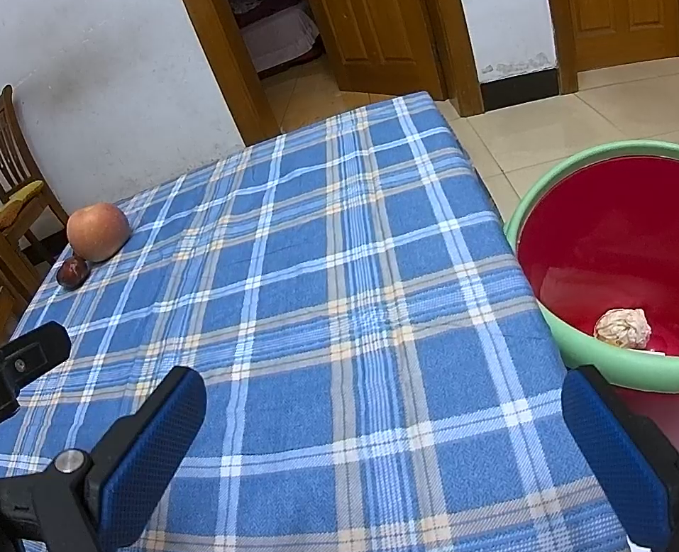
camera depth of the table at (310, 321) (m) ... 0.28
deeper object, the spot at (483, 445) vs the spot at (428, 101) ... spot at (428, 101)
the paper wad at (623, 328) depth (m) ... 0.41
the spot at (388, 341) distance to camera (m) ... 0.25
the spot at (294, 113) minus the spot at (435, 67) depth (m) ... 0.64
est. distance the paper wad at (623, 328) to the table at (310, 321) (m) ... 0.36
